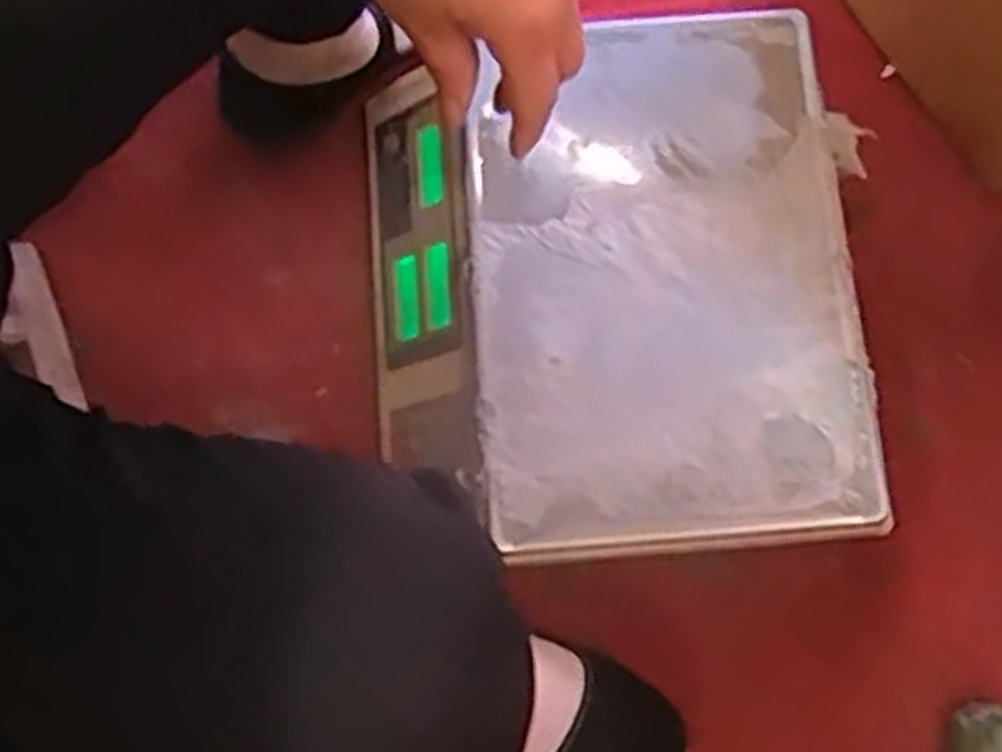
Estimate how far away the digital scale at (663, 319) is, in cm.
73.1
